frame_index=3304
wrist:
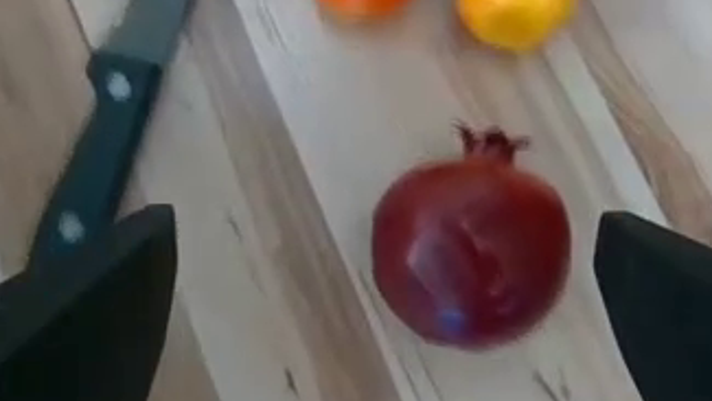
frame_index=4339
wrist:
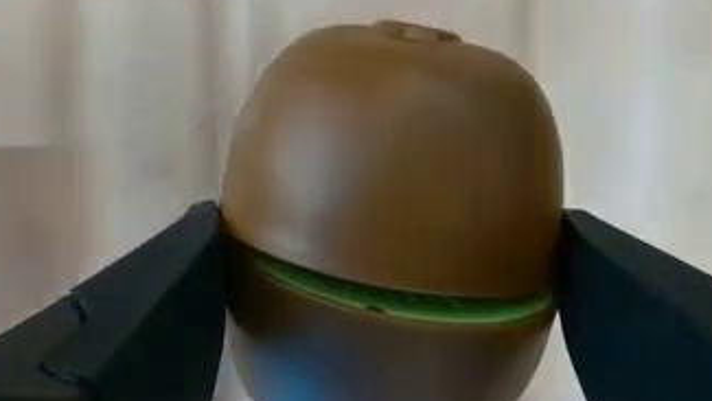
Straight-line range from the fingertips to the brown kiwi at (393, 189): 2.0 centimeters.
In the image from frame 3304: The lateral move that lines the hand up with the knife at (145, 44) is 6.3 centimeters to the left.
